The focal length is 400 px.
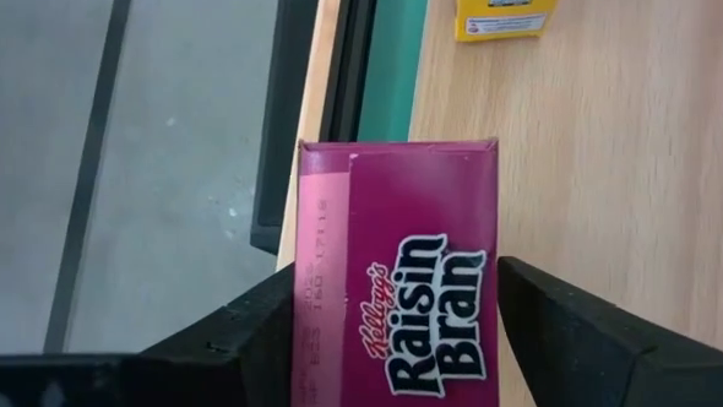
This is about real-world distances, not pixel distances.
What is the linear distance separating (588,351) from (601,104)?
0.521ft

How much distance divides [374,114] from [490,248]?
0.187m

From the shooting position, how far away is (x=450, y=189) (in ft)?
0.240

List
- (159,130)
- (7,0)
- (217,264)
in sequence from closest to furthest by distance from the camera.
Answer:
1. (217,264)
2. (159,130)
3. (7,0)

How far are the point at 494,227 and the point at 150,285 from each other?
1337 millimetres

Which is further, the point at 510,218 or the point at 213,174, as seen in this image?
the point at 213,174

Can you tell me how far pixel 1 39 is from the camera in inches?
58.89

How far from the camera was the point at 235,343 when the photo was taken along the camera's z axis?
6.1 centimetres

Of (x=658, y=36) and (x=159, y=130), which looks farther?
(x=159, y=130)

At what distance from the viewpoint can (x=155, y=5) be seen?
136.1 cm

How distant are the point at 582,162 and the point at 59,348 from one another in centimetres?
157.6

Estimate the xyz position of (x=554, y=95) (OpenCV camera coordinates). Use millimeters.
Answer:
(94, -53, 190)

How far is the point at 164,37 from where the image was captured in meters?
1.331

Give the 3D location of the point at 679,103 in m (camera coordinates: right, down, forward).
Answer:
(0.147, -0.046, 0.178)

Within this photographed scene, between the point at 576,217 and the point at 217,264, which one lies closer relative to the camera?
the point at 576,217

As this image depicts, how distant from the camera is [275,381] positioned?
73 mm

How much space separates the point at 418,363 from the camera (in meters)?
0.071

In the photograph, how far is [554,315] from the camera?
0.076 metres

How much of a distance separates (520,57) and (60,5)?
184.1 centimetres

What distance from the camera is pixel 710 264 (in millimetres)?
167

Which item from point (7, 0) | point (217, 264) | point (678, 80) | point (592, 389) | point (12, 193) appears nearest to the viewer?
point (592, 389)

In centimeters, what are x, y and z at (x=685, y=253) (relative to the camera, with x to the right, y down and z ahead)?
(14.3, 2.2, 17.0)

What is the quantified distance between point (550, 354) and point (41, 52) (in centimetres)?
190.8
